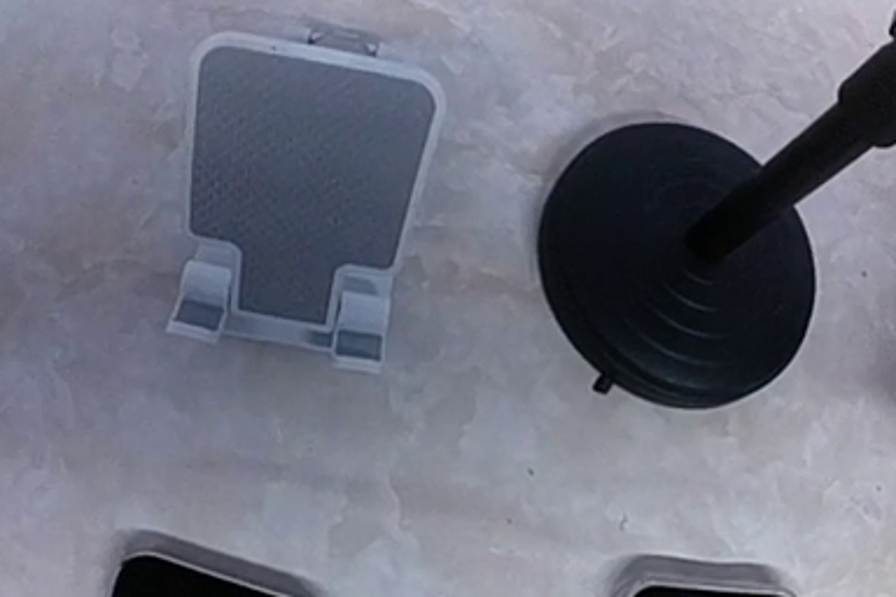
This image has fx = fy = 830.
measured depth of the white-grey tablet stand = 21.1 cm.
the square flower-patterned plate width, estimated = Square flower-patterned plate not visible.
